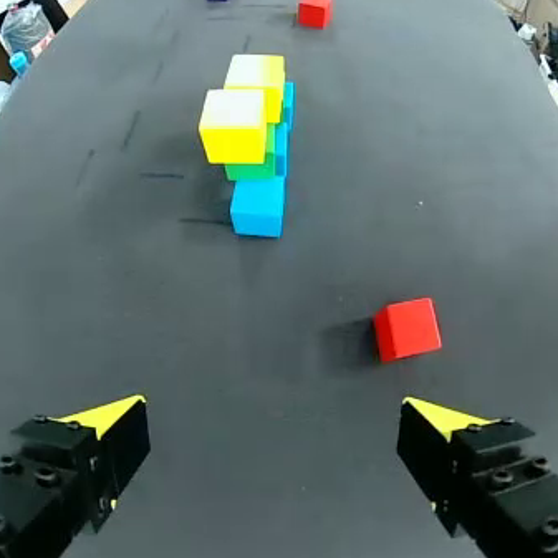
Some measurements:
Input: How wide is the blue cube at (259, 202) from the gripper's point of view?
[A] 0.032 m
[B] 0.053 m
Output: [A] 0.032 m
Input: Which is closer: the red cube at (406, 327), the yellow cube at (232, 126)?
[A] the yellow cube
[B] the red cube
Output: [A] the yellow cube
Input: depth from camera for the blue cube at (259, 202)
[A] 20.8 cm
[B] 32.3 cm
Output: [A] 20.8 cm
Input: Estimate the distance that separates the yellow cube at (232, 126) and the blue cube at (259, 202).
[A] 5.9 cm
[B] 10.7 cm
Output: [A] 5.9 cm
